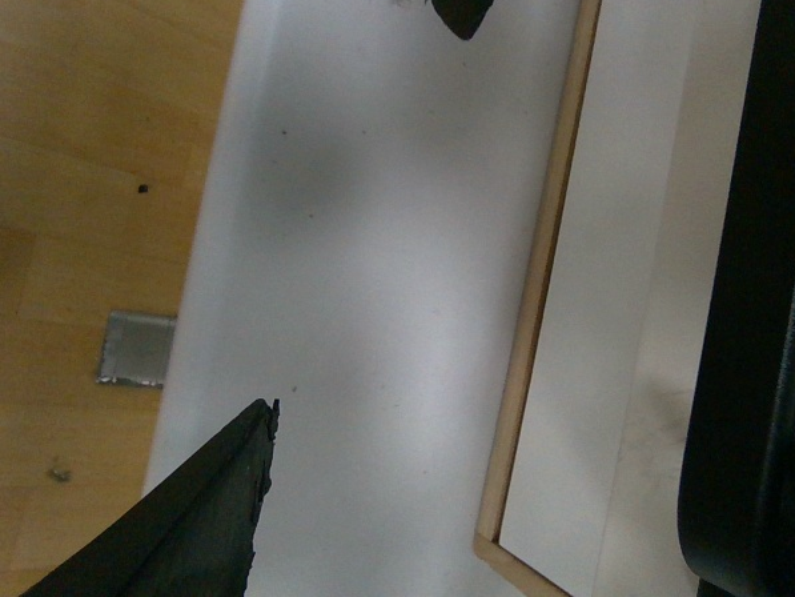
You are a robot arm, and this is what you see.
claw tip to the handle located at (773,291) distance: 2 in
